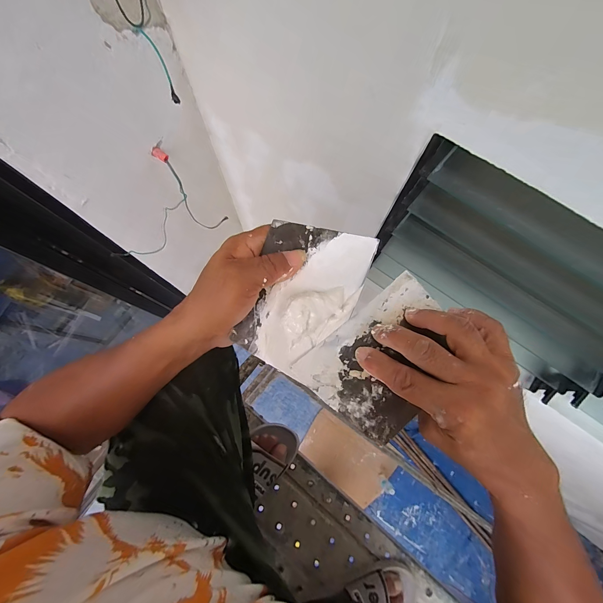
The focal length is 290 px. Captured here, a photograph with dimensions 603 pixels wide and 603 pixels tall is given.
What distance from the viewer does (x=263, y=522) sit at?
608mm

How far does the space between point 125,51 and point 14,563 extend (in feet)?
2.480

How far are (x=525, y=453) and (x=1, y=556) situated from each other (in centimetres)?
33.7

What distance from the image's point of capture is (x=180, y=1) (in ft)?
1.752

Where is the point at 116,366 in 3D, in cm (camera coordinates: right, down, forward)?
(-16.7, 5.8, 26.2)

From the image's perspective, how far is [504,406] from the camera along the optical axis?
0.201 meters

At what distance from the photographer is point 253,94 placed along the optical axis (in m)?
0.618

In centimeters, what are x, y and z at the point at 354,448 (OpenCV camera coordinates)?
(44.7, 124.8, 245.6)

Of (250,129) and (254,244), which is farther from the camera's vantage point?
(250,129)

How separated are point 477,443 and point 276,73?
0.654 m

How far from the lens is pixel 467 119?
363 millimetres

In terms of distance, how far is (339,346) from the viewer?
0.257 meters

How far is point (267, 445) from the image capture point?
61.3cm

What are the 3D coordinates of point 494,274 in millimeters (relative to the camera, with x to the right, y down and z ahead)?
(473, -67, 710)

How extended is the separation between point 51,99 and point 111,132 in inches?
4.46

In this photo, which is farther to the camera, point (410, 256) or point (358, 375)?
point (410, 256)

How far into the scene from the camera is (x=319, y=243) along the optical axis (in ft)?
0.859

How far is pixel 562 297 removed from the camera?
57.7 cm

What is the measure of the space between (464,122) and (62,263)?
1.051m

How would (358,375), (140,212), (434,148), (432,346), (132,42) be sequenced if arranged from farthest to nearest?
(140,212)
(132,42)
(434,148)
(358,375)
(432,346)

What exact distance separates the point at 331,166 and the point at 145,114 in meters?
0.442

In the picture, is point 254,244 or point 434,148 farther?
point 434,148

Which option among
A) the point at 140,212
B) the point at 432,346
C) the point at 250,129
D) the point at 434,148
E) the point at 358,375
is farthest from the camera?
the point at 140,212
